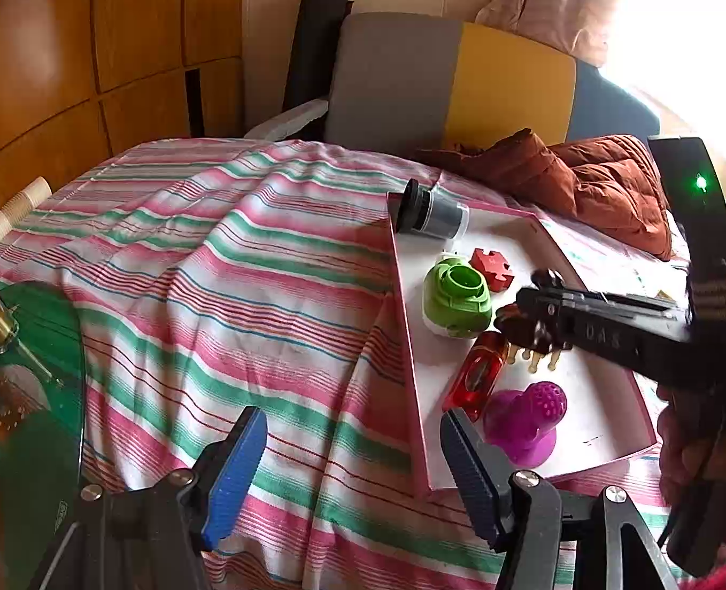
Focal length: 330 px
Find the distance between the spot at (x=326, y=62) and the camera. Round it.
Maybe 91 cm.
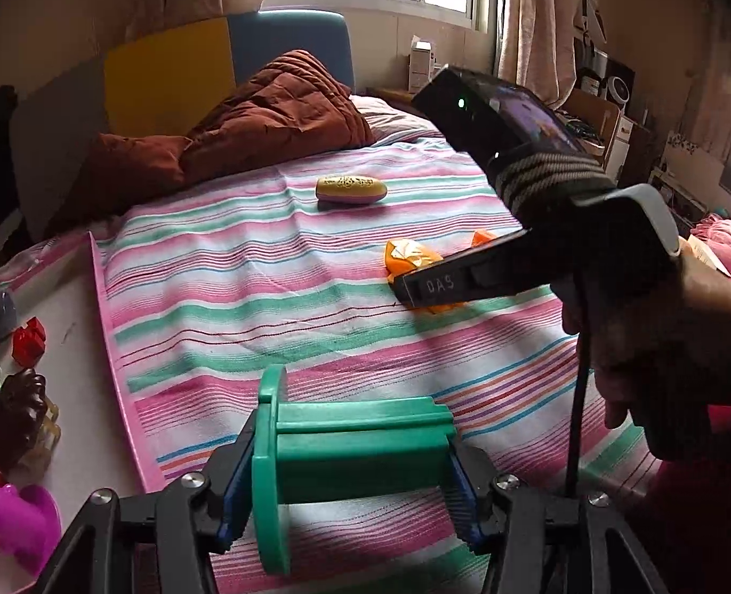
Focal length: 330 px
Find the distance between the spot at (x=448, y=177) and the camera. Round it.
Maybe 43 cm.
